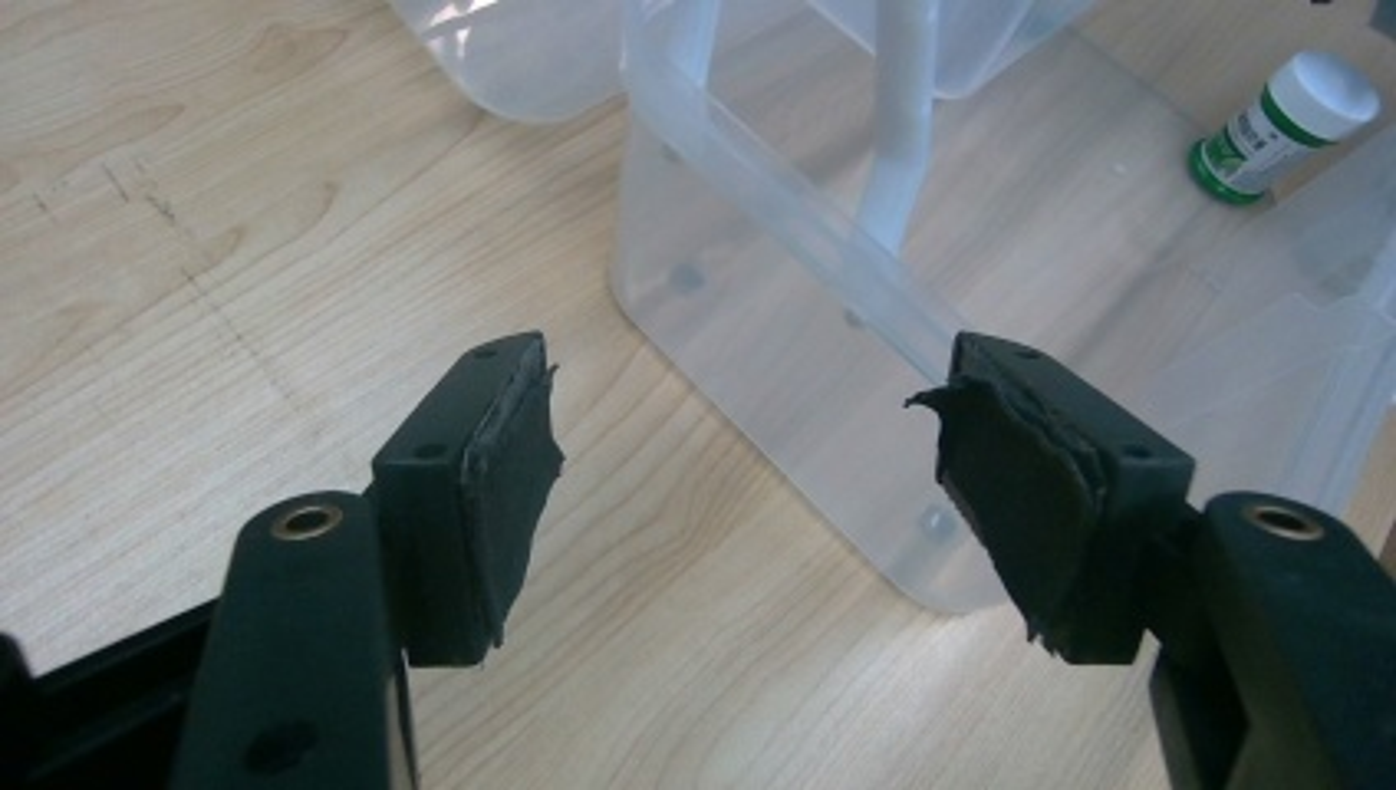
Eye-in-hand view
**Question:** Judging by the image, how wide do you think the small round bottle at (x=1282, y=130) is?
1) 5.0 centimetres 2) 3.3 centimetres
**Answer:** 2

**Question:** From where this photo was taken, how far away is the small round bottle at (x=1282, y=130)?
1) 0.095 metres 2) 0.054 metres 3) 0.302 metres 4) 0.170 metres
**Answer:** 3

